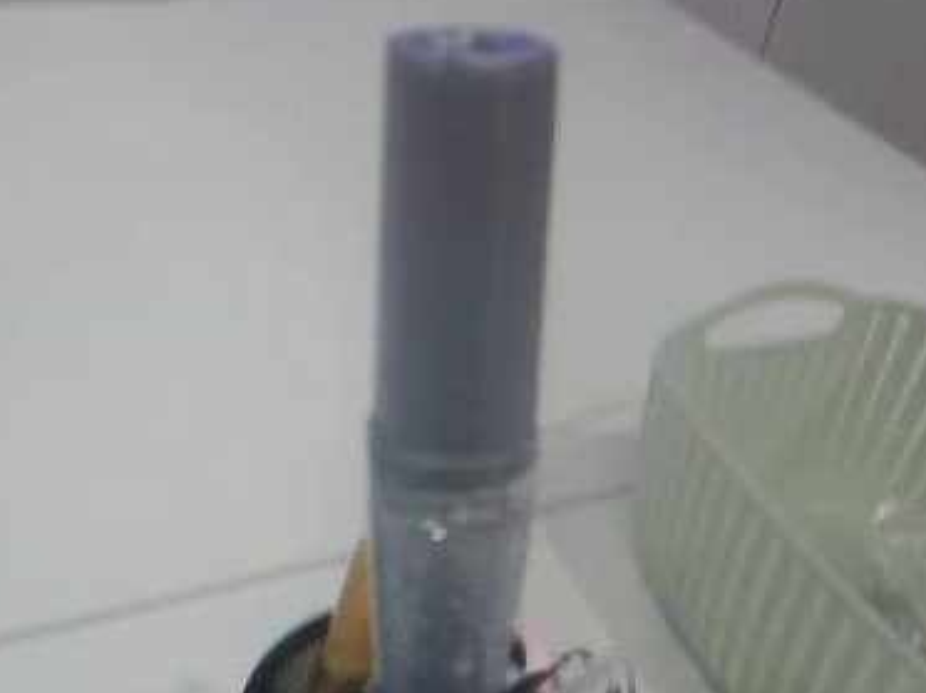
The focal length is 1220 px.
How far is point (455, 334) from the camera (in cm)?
9.1
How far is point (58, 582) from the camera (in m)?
0.443
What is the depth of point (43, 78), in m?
0.772
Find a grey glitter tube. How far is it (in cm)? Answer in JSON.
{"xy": [470, 95], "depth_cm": 8.3}
